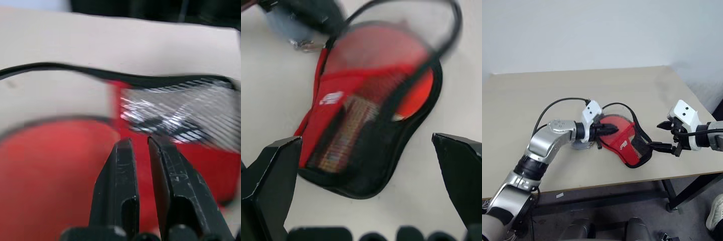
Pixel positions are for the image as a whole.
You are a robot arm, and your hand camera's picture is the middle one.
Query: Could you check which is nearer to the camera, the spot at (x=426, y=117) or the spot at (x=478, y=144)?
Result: spot at (x=478, y=144)
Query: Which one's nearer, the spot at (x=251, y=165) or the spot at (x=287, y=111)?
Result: spot at (x=251, y=165)
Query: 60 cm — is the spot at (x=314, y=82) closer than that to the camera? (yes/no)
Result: Yes
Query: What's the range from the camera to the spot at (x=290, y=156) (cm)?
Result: 8.2
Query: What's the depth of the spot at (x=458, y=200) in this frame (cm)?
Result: 8.4
